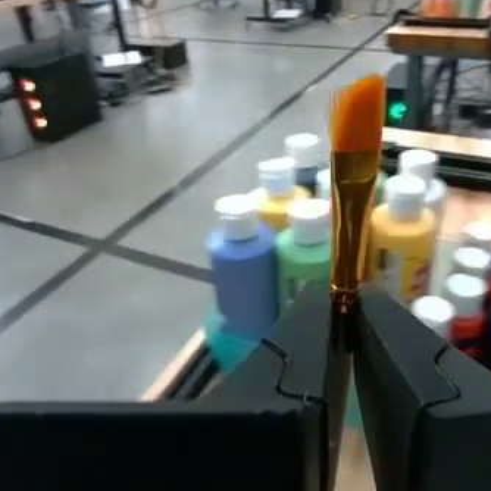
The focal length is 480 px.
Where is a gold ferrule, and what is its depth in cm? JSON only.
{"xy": [355, 166], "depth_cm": 9.3}
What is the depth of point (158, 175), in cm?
257.0
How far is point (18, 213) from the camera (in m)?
2.294
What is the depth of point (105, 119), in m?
3.312
